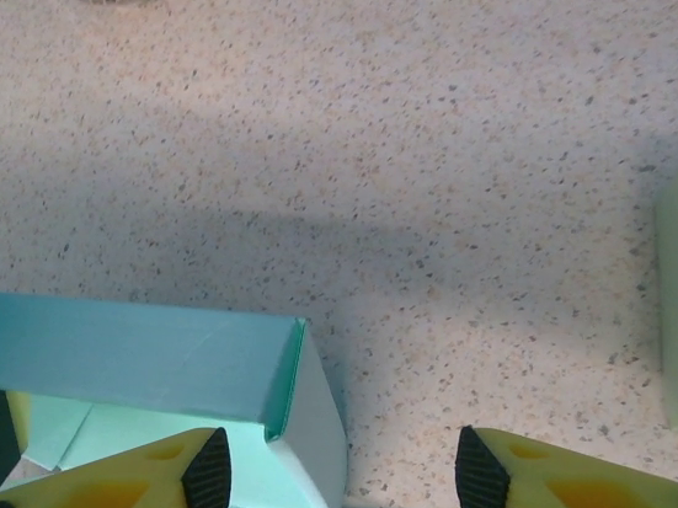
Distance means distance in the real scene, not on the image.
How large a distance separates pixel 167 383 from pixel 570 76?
9.91 inches

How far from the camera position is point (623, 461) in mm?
202

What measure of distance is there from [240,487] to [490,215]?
185 mm

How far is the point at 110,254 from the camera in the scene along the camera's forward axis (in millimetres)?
296

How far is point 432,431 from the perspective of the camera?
22.2cm

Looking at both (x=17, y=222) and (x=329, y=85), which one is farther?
(x=17, y=222)

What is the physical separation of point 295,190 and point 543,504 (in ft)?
0.773

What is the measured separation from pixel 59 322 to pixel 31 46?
1.011 ft

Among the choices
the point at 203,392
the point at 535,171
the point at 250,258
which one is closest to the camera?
the point at 203,392

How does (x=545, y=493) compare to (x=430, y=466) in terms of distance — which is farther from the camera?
(x=430, y=466)

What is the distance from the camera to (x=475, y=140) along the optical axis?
26.3cm

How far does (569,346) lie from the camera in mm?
221

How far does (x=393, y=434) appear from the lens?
0.741 ft

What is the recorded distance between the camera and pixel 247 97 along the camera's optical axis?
12.14 inches

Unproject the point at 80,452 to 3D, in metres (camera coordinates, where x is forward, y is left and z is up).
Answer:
(0.240, 0.133, -0.102)

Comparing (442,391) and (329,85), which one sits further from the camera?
(329,85)

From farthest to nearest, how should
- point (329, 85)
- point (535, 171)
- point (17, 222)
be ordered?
point (17, 222) → point (329, 85) → point (535, 171)

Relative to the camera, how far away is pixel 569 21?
27.3 cm

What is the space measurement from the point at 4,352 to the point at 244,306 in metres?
0.120

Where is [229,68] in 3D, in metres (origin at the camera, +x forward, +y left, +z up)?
(0.319, 0.072, 0.122)

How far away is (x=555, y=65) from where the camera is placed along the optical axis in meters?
0.267

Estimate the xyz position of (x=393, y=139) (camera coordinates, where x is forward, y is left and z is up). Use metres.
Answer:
(0.275, -0.031, 0.064)

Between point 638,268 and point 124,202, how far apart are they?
29.0 cm
